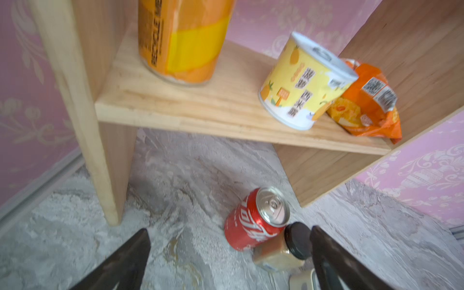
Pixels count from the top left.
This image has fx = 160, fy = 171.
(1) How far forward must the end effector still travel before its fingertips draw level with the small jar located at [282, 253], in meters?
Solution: About 0.072 m, forward only.
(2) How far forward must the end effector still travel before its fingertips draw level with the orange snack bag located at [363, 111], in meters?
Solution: About 0.132 m, forward only.
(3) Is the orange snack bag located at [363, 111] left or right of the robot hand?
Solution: I'd say right.
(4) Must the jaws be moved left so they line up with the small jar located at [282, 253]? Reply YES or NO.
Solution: NO.
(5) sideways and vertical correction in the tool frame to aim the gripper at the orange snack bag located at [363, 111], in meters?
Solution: You'd move 0.164 m right and 0.030 m up.
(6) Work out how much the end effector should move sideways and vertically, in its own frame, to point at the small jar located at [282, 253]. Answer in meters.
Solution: It's 0.072 m right and 0.138 m down in the gripper's frame.
